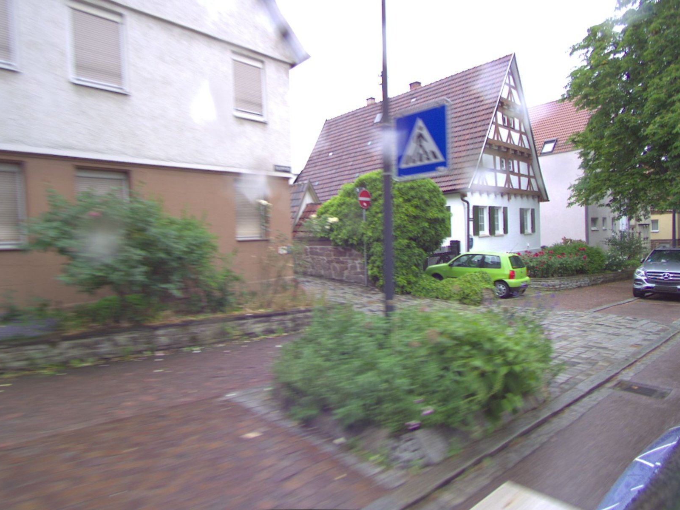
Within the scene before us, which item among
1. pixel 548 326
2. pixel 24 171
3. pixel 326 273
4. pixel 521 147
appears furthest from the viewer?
pixel 521 147

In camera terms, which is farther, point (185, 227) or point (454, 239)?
point (454, 239)

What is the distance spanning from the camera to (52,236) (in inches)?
191

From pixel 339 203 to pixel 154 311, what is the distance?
961 centimetres

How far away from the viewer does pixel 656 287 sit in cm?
1449

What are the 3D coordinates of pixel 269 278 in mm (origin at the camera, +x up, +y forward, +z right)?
(-523, 9672, -1636)

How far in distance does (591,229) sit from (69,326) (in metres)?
32.3

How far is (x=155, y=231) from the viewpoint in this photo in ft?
18.6

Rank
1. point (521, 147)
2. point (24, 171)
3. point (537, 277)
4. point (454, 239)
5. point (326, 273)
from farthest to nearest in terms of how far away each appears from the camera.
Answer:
point (521, 147) → point (454, 239) → point (537, 277) → point (326, 273) → point (24, 171)

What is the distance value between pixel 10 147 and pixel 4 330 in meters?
2.89

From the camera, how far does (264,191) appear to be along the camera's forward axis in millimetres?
9793

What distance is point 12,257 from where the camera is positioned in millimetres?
6078

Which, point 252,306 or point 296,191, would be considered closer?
point 252,306

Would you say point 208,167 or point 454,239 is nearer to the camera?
point 208,167

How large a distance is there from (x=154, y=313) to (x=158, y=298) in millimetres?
221

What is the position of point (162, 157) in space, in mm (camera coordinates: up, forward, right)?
(1793, 7780, -3371)

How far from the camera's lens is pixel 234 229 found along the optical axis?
906cm

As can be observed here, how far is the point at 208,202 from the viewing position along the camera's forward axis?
856 cm

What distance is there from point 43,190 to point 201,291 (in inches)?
116

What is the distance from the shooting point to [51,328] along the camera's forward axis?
17.7ft

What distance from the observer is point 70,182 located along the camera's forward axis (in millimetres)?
6658

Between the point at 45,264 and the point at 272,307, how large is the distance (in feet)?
12.3

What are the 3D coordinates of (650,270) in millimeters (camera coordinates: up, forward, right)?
(-500, 14742, 10207)
